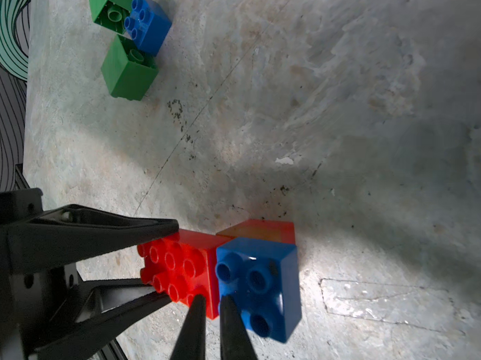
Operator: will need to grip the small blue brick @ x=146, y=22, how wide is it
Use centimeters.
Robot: 3.8
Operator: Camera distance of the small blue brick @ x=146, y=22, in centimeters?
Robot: 19.7
